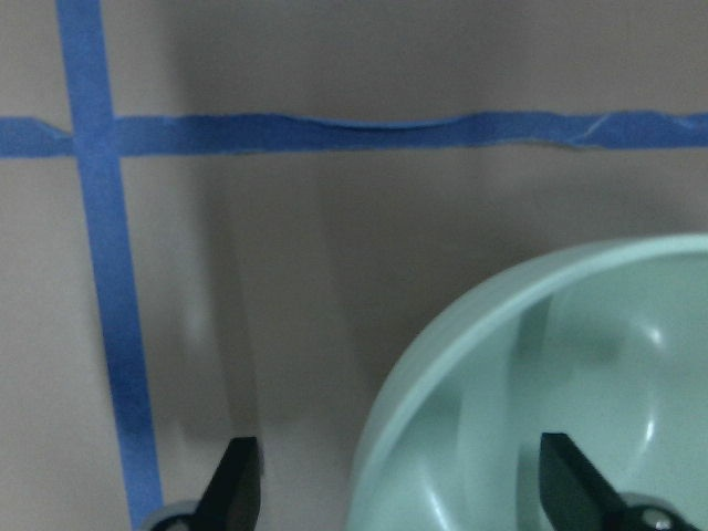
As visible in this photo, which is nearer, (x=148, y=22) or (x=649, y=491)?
(x=148, y=22)

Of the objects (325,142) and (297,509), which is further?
(297,509)

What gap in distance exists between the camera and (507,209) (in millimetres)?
148

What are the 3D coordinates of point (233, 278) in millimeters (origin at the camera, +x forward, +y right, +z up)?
(142, -34, -3)

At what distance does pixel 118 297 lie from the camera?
0.14 meters

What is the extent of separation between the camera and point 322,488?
0.16 metres

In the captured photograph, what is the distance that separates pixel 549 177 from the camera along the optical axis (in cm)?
14.7

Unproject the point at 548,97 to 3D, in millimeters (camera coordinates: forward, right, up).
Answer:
(142, 53, 47)

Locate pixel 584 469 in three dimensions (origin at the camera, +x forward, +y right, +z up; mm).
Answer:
(121, 54, -48)

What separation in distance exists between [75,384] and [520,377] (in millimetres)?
125

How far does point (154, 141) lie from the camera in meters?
0.13

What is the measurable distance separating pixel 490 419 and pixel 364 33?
0.11m

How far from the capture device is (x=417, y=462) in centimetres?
14.6

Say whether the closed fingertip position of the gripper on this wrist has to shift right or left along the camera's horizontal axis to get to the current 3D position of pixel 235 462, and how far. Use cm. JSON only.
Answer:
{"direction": "left", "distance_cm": 4.3}

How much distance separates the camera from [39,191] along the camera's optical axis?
130mm

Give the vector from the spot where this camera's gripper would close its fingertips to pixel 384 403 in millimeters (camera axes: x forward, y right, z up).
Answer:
(-17, -5, 20)

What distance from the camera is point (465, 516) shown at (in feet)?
0.51

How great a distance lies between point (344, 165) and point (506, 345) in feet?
0.22

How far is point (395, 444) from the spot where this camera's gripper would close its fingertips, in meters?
0.02

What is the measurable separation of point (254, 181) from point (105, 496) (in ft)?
0.34

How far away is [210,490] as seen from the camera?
115 mm

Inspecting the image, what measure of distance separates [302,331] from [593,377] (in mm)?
88

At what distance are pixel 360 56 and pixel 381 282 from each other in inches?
2.41
